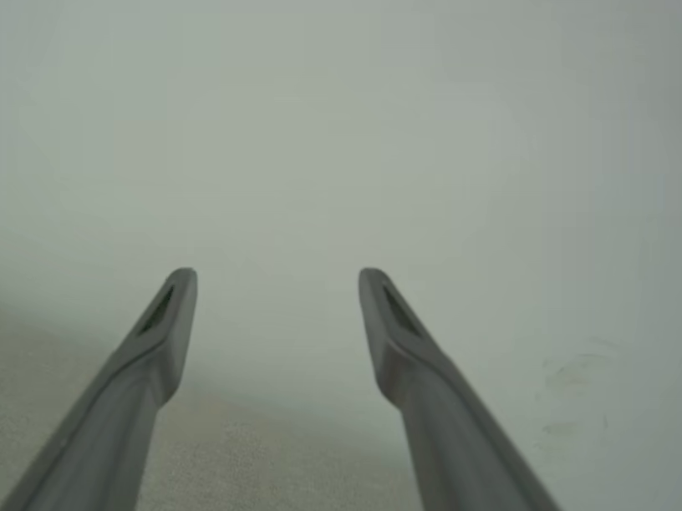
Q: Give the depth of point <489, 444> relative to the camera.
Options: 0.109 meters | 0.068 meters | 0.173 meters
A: 0.068 meters
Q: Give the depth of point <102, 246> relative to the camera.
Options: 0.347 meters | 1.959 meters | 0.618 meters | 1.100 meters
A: 0.618 meters
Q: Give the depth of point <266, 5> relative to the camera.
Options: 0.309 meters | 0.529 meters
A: 0.529 meters
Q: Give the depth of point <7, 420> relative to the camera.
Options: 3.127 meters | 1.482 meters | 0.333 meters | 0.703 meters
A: 0.333 meters
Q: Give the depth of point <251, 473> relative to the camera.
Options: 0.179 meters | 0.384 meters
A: 0.384 meters
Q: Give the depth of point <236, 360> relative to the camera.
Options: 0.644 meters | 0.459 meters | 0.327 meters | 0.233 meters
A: 0.644 meters
